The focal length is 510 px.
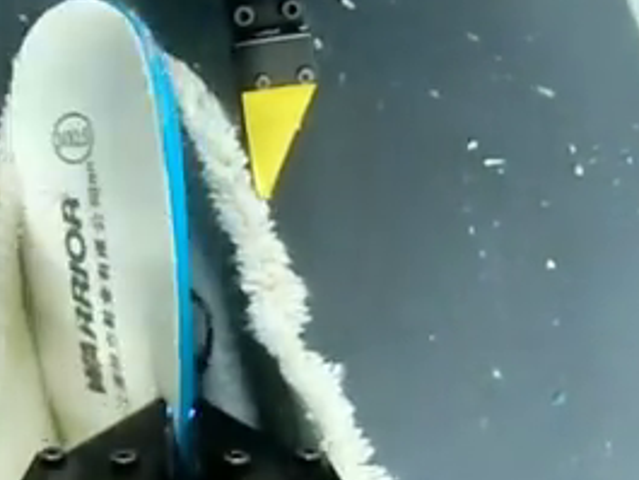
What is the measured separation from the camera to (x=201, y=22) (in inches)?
6.53

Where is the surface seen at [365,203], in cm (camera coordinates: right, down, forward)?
(1.6, -1.2, 17.3)

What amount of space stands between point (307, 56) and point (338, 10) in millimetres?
59

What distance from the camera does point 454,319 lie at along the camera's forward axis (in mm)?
178

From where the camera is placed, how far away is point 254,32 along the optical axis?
119 mm

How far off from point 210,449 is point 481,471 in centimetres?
13.8

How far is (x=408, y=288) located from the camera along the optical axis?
175 mm

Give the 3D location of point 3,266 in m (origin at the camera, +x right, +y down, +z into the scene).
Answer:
(-0.076, 0.007, 0.107)

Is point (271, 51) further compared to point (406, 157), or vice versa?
point (406, 157)

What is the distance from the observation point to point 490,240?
178mm

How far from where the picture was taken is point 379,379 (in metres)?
0.176

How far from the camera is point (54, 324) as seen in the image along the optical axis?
110 mm

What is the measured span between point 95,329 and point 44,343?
0.69 inches

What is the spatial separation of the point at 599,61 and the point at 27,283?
0.221 m

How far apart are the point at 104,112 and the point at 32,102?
23 millimetres

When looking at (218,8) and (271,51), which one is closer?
(271,51)

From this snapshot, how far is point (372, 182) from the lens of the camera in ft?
0.568

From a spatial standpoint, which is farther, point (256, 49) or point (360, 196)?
point (360, 196)

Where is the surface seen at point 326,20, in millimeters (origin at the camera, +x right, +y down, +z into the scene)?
(6, -77, 170)

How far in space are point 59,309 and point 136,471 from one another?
0.051m

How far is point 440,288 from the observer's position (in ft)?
0.579
